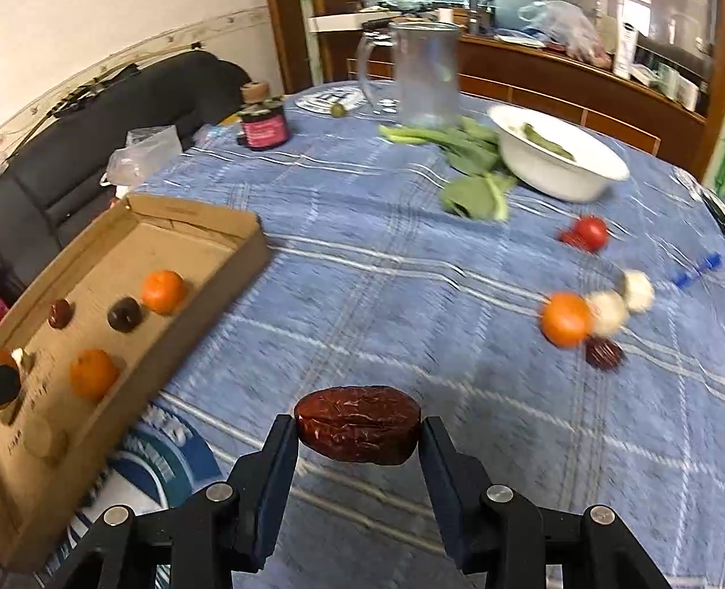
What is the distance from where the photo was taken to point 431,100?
1.210 ft

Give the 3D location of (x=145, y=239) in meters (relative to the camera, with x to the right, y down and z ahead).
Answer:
(-0.218, -0.061, 0.309)

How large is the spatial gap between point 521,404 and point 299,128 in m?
0.444

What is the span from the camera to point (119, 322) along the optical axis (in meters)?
0.215

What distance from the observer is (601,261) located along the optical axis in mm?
230

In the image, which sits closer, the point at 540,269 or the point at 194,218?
the point at 540,269

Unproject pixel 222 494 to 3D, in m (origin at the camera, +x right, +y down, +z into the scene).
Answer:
(-0.034, 0.047, 0.071)

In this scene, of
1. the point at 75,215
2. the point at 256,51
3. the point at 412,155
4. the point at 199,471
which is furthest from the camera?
the point at 256,51

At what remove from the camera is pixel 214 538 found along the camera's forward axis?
0.057 meters

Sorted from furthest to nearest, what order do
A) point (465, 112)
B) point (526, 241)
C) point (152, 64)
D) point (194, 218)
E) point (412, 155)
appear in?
point (152, 64) → point (465, 112) → point (412, 155) → point (194, 218) → point (526, 241)

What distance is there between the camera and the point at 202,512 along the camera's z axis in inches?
2.50

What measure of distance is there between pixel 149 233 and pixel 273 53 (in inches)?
59.60

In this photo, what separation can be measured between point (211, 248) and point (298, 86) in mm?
1391

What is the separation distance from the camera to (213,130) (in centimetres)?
94.5

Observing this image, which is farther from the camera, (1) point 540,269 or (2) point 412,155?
(2) point 412,155

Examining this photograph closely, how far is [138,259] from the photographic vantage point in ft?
0.944

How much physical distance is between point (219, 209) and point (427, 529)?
25.3cm

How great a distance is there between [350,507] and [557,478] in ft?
0.350

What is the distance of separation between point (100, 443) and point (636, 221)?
0.485 m

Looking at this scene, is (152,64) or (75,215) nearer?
(75,215)

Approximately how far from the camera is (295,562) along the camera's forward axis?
12.7cm

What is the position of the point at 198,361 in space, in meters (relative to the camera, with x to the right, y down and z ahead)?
(-0.106, 0.041, 0.209)

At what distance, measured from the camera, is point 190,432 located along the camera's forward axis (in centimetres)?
17.5
